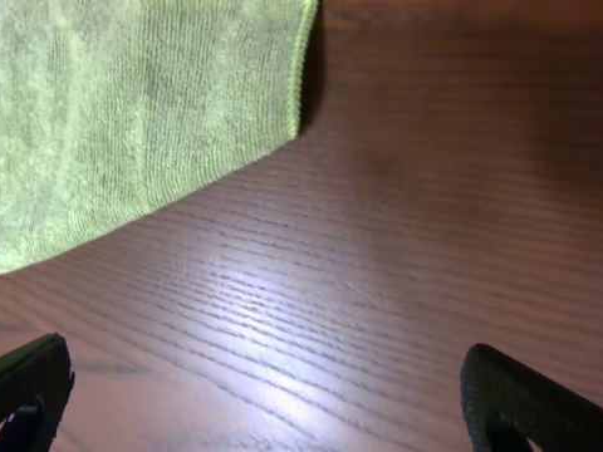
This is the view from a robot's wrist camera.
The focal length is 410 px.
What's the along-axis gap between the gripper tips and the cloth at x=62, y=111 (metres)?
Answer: 0.146
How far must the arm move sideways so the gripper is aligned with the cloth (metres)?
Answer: 0.107 left
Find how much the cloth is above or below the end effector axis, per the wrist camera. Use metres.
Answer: 0.037 up
